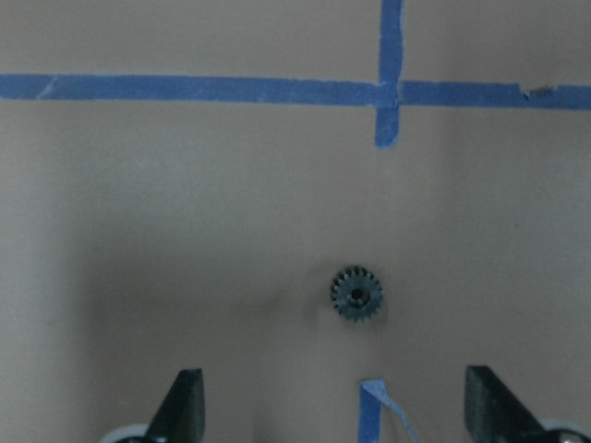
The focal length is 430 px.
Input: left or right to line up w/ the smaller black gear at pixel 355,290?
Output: right
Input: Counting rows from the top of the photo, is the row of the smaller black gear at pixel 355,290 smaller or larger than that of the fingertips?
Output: smaller
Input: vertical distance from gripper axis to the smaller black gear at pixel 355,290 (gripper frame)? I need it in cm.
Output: up: 2.6
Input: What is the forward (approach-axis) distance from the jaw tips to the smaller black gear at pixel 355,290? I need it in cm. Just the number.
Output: 2.7
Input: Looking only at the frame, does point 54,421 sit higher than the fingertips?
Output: no
